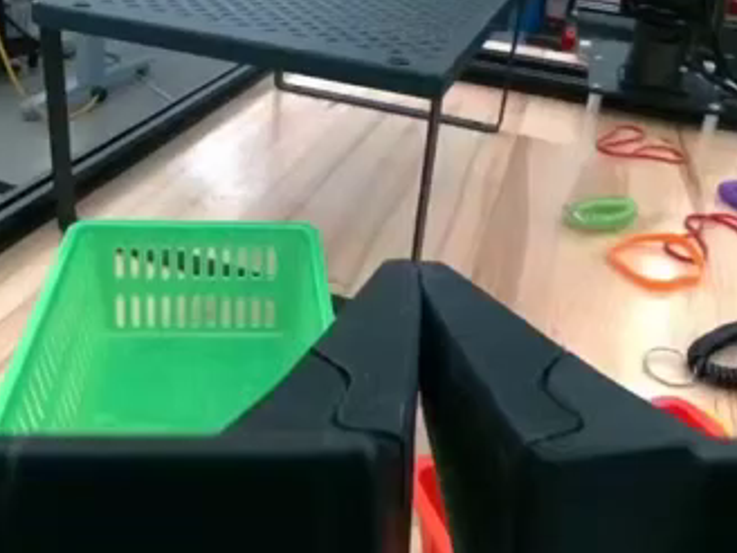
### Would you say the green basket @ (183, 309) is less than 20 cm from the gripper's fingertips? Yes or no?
no

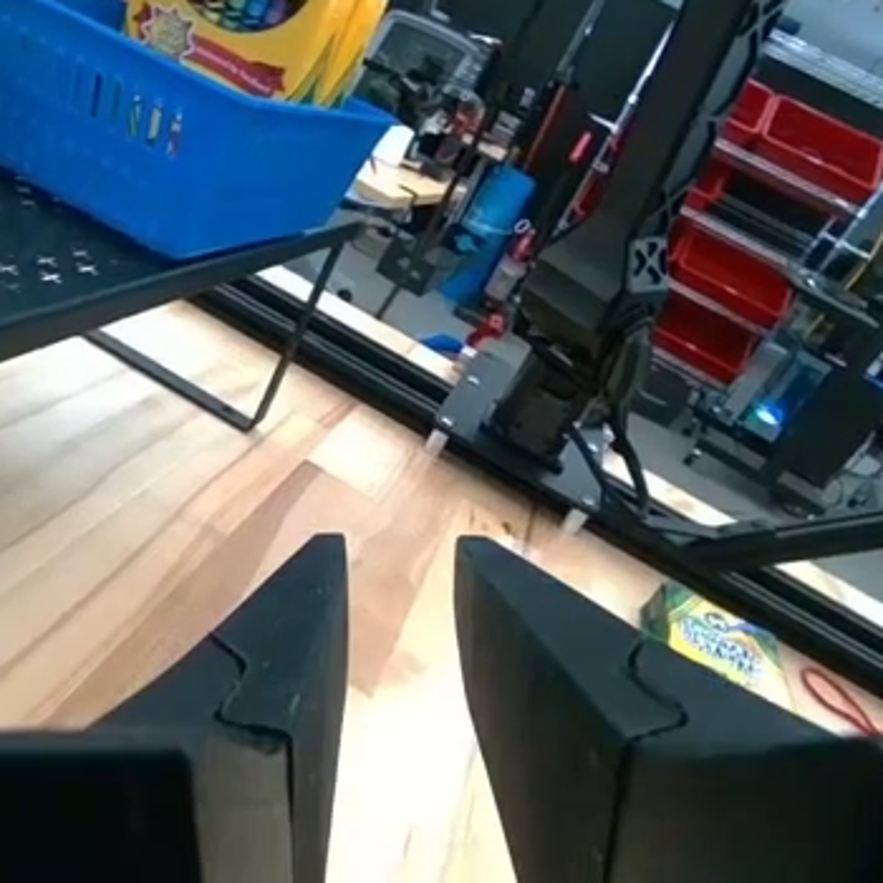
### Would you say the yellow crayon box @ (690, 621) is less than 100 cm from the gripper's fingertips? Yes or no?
yes

